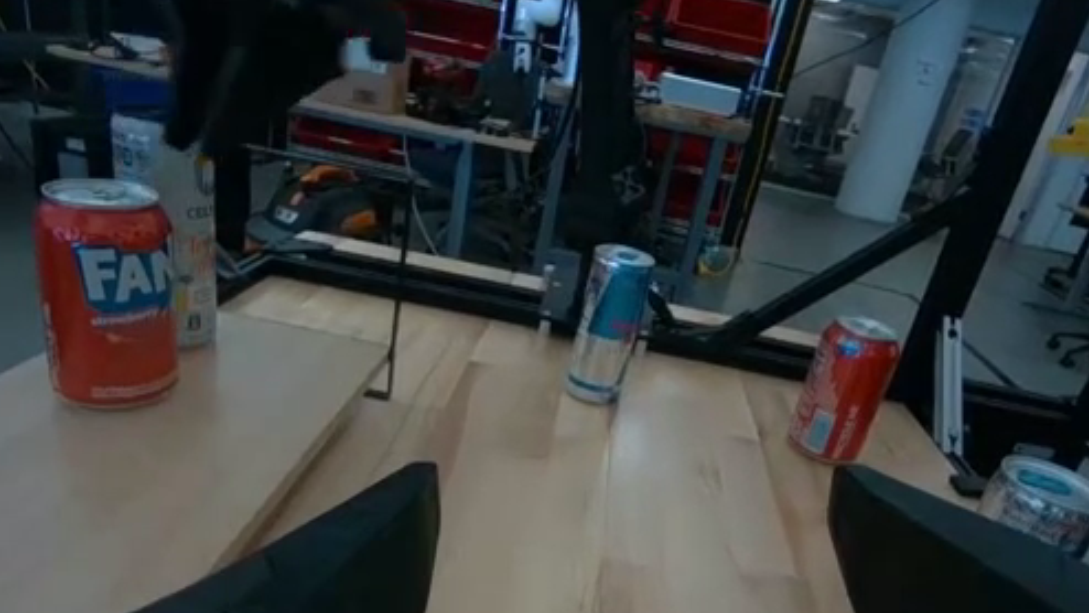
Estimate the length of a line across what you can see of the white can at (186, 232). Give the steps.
Real span ≈ 13.3 cm
Opposite edges: (145, 120), (215, 308)
Span in the image = sqrt((215 - 145)^2 + (308 - 120)^2) = 201 px
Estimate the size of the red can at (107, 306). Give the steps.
Real span ≈ 12.8 cm
Opposite edges: (97, 179), (116, 407)
Span in the image = sqrt((116 - 97)^2 + (407 - 179)^2) = 229 px
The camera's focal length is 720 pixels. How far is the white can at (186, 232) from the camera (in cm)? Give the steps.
Depth = focal length * real span / span in the image = 720 * 13.3 / 201 = 47.6 cm
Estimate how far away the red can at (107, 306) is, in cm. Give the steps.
Depth = focal length * real span / span in the image = 720 * 12.8 / 229 = 40.2 cm
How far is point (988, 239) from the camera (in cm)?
73.7
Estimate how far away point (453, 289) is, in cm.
81.3
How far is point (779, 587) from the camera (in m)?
0.464
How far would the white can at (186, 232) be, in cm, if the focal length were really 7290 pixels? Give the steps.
Depth = focal length * real span / span in the image = 7290 * 13.3 / 201 = 482.4 cm
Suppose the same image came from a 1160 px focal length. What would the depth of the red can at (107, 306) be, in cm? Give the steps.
Depth = focal length * real span / span in the image = 1160 * 12.8 / 229 = 64.8 cm
